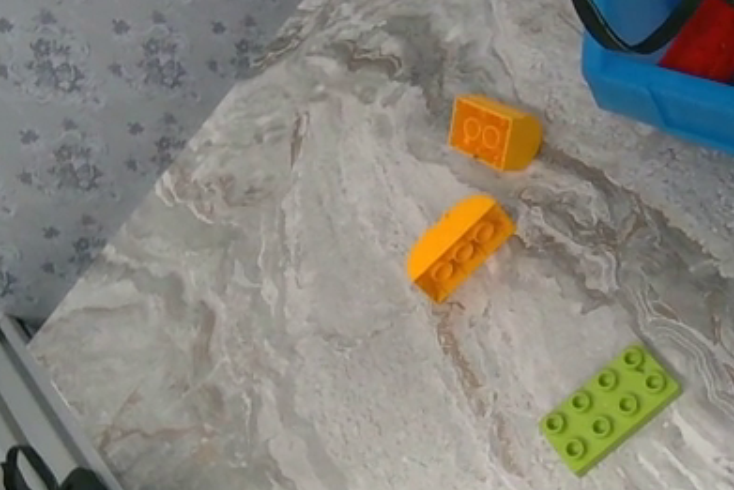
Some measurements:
<question>If the image were flipped vertically, which would be further left, the orange block near <475, 224> or the lime green studded brick near <635, 387>?</question>
<answer>the orange block</answer>
<question>If a visual-servo error is the orange block near <475, 224>'s pixel position minus the lime green studded brick near <635, 387>'s, does the x part of that error point right or left?</question>
<answer>left</answer>
